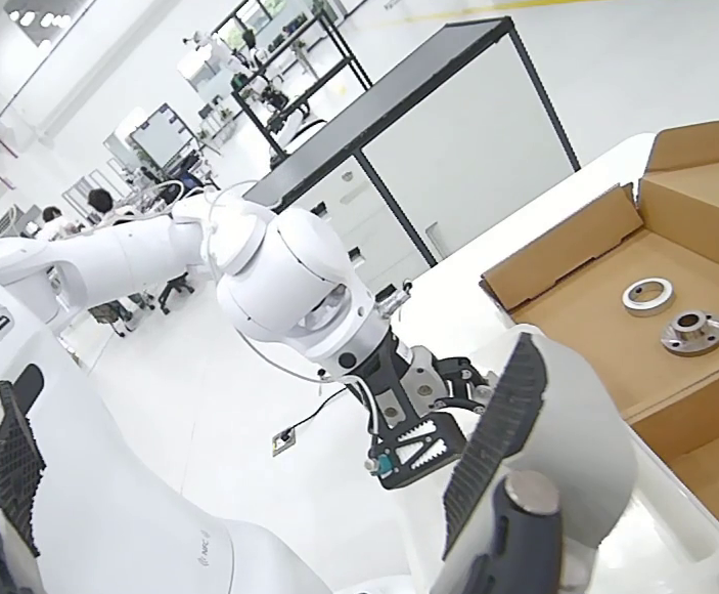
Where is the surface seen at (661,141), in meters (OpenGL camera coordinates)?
(0.377, 0.194, -0.696)

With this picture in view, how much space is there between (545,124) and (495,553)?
46.09 inches

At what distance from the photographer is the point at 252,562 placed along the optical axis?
1.532 feet

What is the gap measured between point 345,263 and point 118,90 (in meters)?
6.156

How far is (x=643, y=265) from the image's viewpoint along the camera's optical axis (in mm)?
668

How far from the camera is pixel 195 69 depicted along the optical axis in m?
5.229

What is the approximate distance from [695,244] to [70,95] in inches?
252.84

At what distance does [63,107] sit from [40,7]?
40.71 inches

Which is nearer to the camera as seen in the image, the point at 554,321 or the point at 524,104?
the point at 554,321

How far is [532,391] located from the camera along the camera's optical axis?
92 mm

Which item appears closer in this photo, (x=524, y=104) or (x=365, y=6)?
(x=524, y=104)

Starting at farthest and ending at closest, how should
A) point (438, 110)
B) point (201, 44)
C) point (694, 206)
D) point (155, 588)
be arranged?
point (201, 44) → point (438, 110) → point (694, 206) → point (155, 588)

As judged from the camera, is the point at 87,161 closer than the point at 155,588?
No

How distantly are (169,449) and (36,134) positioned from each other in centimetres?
475.4

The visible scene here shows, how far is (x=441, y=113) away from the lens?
1.030 meters

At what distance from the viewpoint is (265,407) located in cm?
256.7

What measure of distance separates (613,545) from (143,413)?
348.6cm

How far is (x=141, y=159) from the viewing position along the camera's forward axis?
5.008 m

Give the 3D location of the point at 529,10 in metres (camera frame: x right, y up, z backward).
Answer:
(1.288, 2.218, -4.248)

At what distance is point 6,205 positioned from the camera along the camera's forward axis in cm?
531.5

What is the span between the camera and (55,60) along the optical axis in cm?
522.6

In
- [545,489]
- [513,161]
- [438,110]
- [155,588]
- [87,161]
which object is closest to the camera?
[545,489]

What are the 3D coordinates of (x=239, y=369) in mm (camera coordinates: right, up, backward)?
(-813, -478, -3101)
